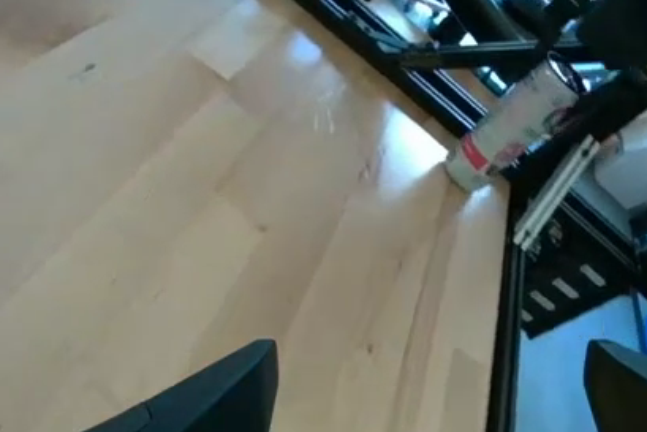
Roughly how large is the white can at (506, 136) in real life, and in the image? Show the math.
Physical size ≈ 16.1 cm
Edges: (458, 185), (571, 72)
Size in pixels = √((571 - 458)² + (185 - 72)²) = 160 px
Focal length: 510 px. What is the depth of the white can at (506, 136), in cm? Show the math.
Depth = focal length · physical size / size in pixels = 510 · 16.1 / 160 = 51.3 cm
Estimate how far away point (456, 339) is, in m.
0.456
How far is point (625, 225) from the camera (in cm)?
327.0
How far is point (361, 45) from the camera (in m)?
0.586
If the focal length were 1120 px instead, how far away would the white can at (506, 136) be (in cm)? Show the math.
Depth = focal length · physical size / size in pixels = 1120 · 16.1 / 160 = 112.7 cm
